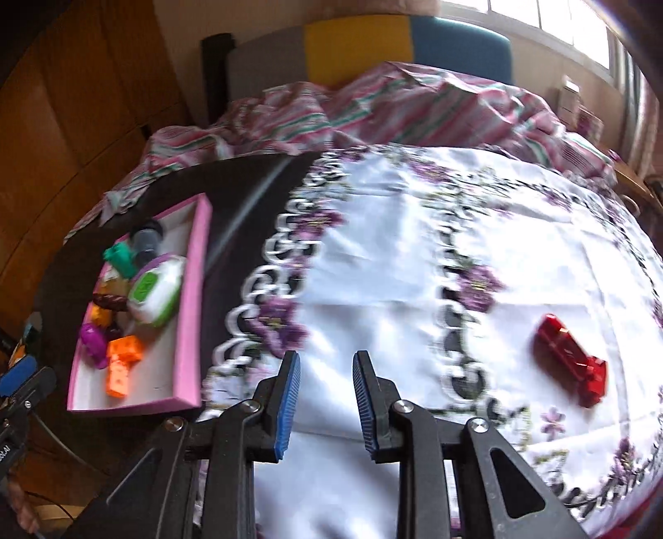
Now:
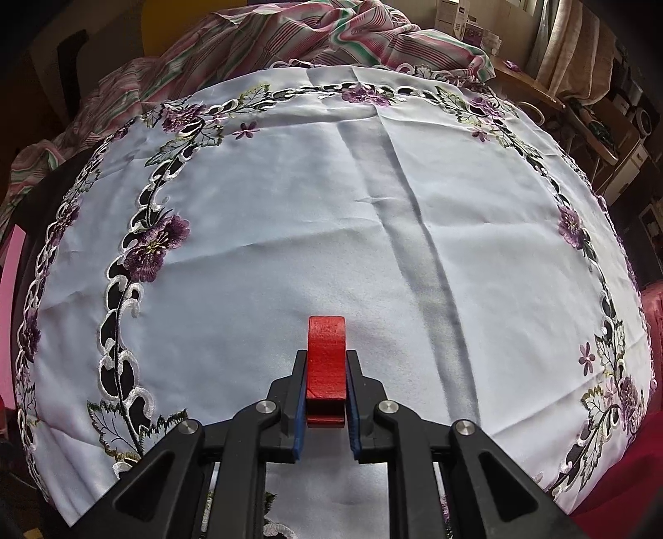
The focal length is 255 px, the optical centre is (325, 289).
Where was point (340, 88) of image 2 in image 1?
[540, 188]
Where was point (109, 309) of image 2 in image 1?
[446, 326]
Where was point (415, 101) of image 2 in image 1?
[582, 211]
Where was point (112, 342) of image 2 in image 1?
[459, 355]
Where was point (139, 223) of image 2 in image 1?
[453, 260]
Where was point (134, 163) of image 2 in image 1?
[407, 198]
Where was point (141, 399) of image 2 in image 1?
[494, 399]
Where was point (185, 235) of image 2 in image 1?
[503, 285]
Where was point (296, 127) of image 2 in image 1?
[534, 220]
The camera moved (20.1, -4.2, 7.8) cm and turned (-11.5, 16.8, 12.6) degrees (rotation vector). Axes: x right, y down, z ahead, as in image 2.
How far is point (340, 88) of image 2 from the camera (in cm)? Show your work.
Match in image 1: (540, 188)
Lens distortion: too large to triangulate
Estimated depth ~ 25.1 cm
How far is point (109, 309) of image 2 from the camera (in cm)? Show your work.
Match in image 1: (446, 326)
Lens distortion: too large to triangulate
Estimated depth ~ 13.7 cm
